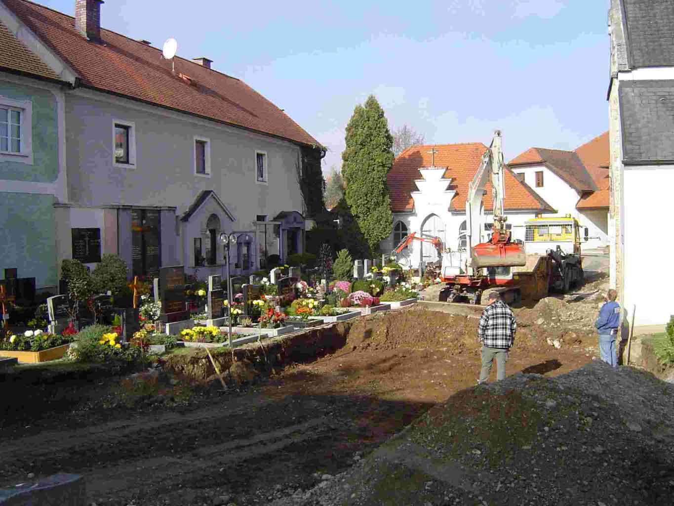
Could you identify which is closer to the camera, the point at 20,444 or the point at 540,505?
the point at 540,505

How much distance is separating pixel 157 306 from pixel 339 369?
4.98 metres

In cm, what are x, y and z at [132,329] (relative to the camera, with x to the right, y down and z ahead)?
(-426, 159, 1374)

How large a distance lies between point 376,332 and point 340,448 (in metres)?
8.52

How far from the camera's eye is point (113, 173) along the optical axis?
816 inches

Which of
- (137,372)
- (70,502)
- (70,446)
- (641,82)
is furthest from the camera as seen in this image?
(641,82)

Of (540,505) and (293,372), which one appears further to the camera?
(293,372)

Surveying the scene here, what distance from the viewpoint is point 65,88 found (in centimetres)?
1883

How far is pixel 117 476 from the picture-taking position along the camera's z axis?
25.4 feet

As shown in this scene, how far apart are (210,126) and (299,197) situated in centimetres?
776

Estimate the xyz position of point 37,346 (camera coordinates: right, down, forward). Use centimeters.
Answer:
(-560, 175, 1233)

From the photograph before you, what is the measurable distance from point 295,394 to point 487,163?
44.7 ft

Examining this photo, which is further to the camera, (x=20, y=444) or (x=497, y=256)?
(x=497, y=256)

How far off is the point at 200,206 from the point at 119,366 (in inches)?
511

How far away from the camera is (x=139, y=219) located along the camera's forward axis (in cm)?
2170

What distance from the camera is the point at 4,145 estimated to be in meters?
16.9

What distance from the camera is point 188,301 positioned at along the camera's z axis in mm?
17109

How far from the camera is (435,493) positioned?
603 cm

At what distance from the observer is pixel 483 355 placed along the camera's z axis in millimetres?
11180

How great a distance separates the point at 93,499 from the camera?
275 inches

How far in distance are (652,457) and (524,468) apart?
4.60ft

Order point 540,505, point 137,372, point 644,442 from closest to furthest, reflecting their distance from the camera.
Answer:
point 540,505 < point 644,442 < point 137,372

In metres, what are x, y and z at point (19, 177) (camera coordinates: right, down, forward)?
(-8.25, -1.97, 17.12)
